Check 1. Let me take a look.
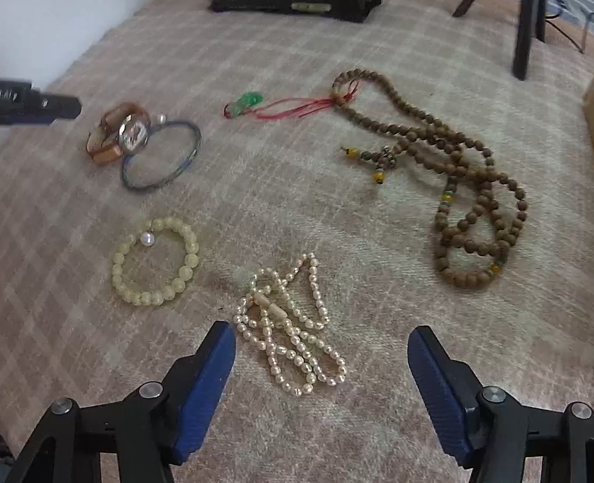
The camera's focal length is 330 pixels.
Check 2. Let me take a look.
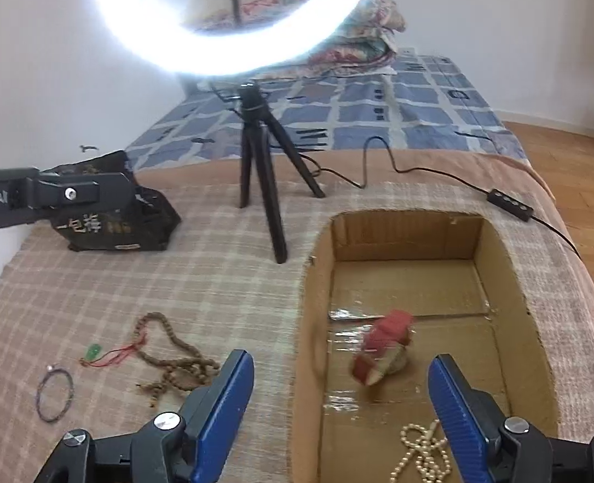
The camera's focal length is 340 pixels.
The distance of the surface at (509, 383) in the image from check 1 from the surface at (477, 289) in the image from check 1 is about 0.05 meters.
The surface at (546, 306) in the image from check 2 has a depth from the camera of 0.27 meters.
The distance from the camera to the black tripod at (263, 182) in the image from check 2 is 0.37 meters.
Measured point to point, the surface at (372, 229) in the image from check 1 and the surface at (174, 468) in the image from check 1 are 0.16 meters apart.
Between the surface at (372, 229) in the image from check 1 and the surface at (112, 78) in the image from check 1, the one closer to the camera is the surface at (372, 229) in the image from check 1.
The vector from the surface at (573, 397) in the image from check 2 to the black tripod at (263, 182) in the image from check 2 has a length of 0.38 meters.
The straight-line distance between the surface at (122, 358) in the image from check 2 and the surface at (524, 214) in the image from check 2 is 0.52 meters.
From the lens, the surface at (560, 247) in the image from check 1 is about 0.14 meters away.
